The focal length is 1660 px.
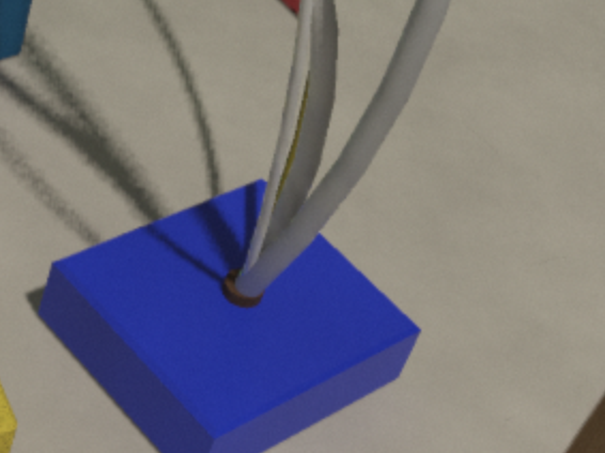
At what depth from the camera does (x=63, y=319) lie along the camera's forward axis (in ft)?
1.946

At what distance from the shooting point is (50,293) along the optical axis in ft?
1.949

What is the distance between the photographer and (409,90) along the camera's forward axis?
0.505 meters

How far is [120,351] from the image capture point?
573mm

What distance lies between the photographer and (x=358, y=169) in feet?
1.737

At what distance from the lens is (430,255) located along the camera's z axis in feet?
2.281

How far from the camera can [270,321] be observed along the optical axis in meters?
0.594
